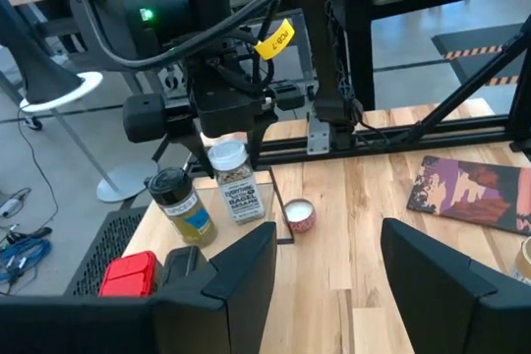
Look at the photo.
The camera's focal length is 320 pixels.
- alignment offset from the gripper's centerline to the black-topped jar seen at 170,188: 15.6 centimeters left, then 7.1 centimeters down
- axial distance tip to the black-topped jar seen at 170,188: 22.6 centimeters
